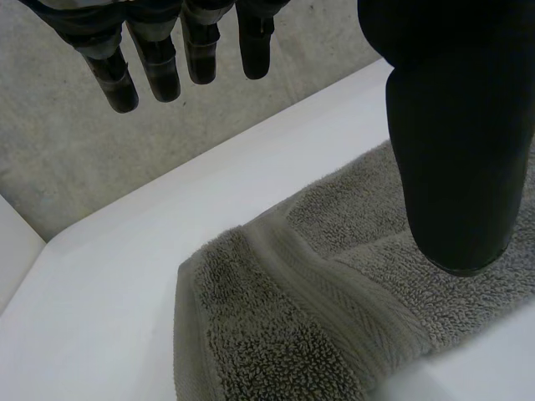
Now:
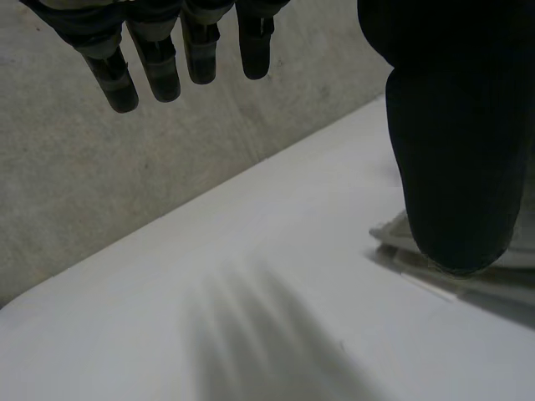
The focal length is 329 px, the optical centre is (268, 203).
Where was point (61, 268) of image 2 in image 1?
[103, 204]
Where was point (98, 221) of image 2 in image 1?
[137, 159]
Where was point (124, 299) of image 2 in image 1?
[172, 225]
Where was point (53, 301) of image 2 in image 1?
[100, 231]
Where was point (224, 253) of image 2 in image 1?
[272, 181]
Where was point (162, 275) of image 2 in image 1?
[208, 203]
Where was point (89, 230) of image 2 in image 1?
[128, 167]
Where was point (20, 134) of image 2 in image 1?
[59, 65]
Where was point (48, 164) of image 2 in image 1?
[88, 97]
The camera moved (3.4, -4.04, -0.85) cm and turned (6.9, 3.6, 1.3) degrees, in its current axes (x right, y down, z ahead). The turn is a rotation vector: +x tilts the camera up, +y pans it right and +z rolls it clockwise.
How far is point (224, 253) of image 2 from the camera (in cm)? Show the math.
Match in image 1: (272, 181)
Lens distortion: small
Without the rotation = (272, 181) rotated by (-6.9, -3.6, -1.3) degrees = (251, 221)
Parallax in y = 221 - 253 = -32 px
Pixels from centre = 221 - 203 = 18 px
Depth = (focal length · move down - pixels from centre · move ahead) / parallax = (329 · (-4.04) - 18 · (-0.85)) / (-32) = (-1329.16 - (-15.3)) / (-32) = -1313.86 / (-32) = 41.1 cm
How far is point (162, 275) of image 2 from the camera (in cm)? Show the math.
Match in image 1: (208, 203)
Lens distortion: small
Without the rotation = (208, 203) rotated by (-6.9, -3.6, -1.3) degrees = (186, 245)
Parallax in y = 245 - 275 = -30 px
Pixels from centre = 245 - 203 = 42 px
Depth = (focal length · move down - pixels from centre · move ahead) / parallax = (329 · (-4.04) - 42 · (-0.85)) / (-30) = (-1329.16 - (-35.7)) / (-30) = -1293.46 / (-30) = 43.1 cm
